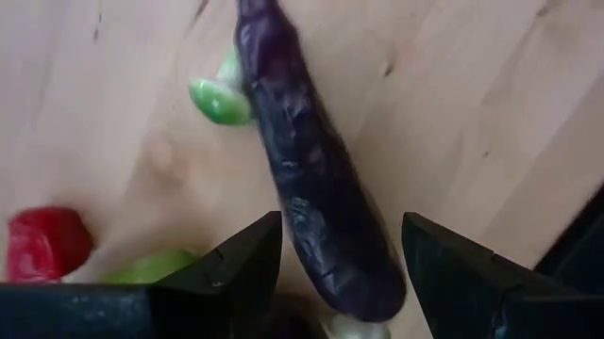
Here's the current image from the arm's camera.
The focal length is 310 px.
How far forward, along the gripper's axis, is the long purple eggplant at (311, 188) from the tips of the jaws?
Options: 1.7 cm | 3.1 cm
1.7 cm
What's the left-right and up-down distance between where the gripper is pointing and the long purple eggplant at (311, 188) in cm?
left: 0.7 cm; up: 0.7 cm
